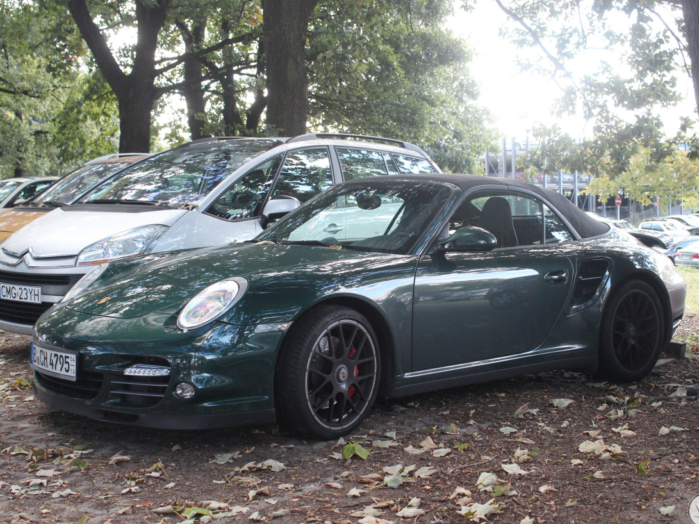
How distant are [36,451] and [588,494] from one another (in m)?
2.70

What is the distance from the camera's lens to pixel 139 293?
163 inches

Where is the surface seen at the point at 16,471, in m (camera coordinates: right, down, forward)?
(-1.59, 1.00, 3.67)

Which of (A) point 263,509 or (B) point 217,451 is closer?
(A) point 263,509

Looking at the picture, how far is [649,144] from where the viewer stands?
12.5m

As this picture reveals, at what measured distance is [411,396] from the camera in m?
5.10

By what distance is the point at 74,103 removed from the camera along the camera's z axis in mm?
24410

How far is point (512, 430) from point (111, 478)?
2.18 meters

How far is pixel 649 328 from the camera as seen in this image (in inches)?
221

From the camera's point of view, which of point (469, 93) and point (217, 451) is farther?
point (469, 93)

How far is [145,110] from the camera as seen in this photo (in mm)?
16748

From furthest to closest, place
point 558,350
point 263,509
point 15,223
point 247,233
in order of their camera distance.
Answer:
point 15,223 > point 247,233 > point 558,350 > point 263,509

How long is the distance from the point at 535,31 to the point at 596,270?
23.5 feet

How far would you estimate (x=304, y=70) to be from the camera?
36.8ft

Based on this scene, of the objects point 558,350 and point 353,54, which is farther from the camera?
point 353,54

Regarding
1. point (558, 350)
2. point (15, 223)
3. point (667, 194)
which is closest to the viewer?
point (558, 350)

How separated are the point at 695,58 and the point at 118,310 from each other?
13.8ft

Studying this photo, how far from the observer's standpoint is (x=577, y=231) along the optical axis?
214 inches

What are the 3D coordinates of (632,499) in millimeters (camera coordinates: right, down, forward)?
(1240, 1040, 3278)

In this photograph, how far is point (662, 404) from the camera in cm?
494

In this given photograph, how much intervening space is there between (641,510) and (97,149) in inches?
1712

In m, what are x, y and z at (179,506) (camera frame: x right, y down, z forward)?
(-0.72, 1.04, 3.25)

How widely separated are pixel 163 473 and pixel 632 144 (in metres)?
10.9
